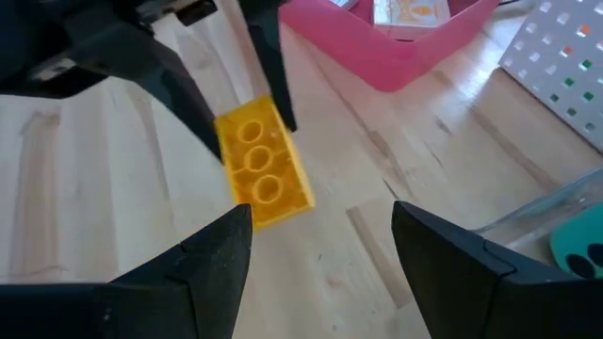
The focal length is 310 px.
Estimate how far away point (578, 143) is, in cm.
28.2
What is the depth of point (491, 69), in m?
0.337
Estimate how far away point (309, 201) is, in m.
0.122
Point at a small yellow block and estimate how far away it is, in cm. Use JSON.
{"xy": [260, 156], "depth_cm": 14.3}
